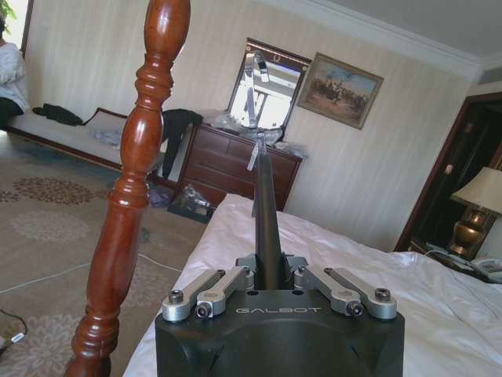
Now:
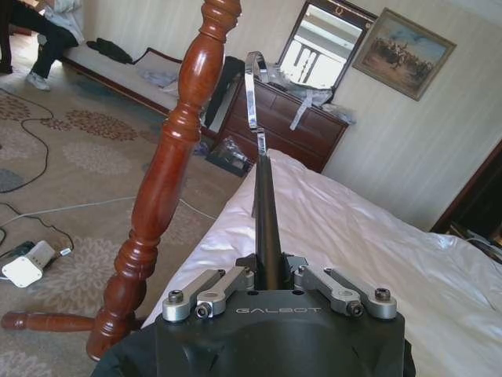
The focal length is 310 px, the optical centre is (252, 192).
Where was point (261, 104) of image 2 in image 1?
[216, 149]
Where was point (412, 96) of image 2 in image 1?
[356, 126]
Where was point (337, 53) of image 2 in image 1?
[283, 92]
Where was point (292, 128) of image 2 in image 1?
[249, 169]
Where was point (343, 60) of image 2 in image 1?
[289, 98]
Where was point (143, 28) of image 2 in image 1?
[91, 90]
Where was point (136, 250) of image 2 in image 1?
[94, 327]
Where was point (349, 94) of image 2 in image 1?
[298, 131]
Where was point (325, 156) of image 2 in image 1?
[285, 192]
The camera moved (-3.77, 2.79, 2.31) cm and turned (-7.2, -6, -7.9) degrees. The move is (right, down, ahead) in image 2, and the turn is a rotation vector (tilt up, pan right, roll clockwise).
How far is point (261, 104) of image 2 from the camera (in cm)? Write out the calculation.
Same point in image 1: (216, 149)
Lens distortion: small
Corrected for the turn = (216, 149) rotated by (7.2, 6, 7.9) degrees = (257, 106)
Parallax in x = 257 - 261 = -4 px, too small to triangulate
Depth by eye ≈ 310.5 cm
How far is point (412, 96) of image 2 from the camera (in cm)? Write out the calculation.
Same point in image 1: (356, 126)
Lens distortion: small
Corrected for the turn = (356, 126) rotated by (7.2, 6, 7.9) degrees = (409, 99)
Parallax in x = 409 - 412 = -3 px, too small to triangulate
Depth by eye ≈ 332.2 cm
